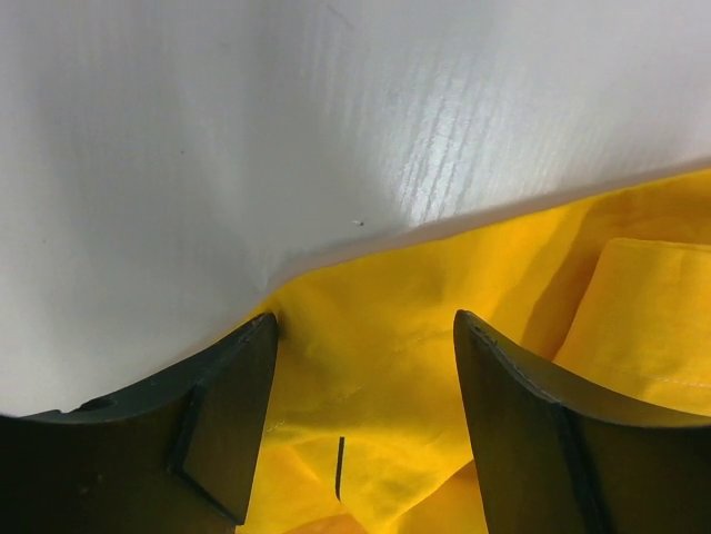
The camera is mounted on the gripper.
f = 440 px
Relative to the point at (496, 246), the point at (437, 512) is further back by 38 millimetres.
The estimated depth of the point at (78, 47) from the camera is 102 millimetres.
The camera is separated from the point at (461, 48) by 120 millimetres.
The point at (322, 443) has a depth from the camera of 159 millimetres.
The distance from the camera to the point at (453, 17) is 116 millimetres.
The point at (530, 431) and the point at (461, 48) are 100 millimetres apart.
